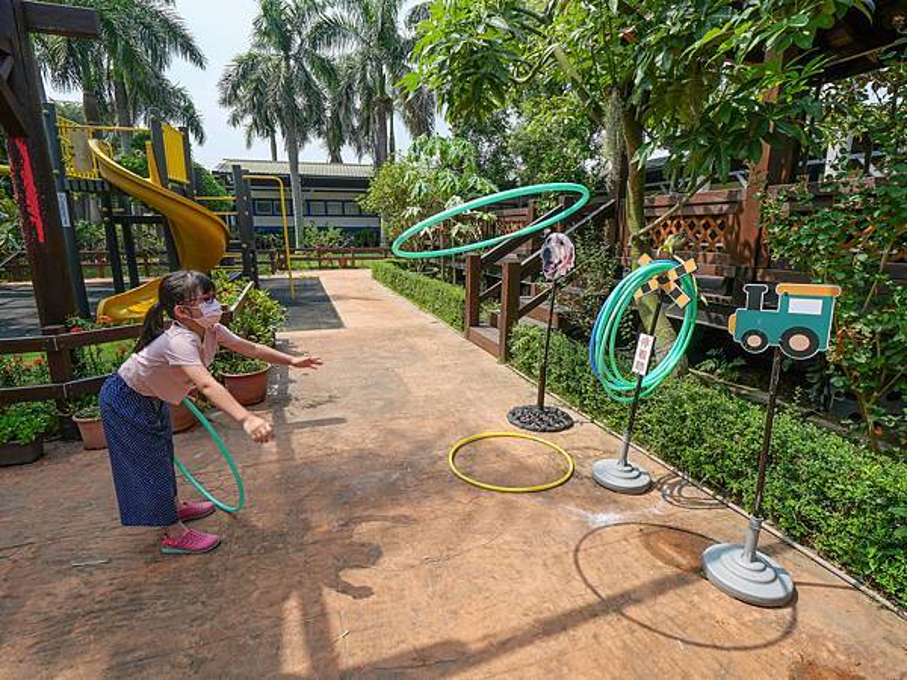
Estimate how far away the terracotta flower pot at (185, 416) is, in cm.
478.9
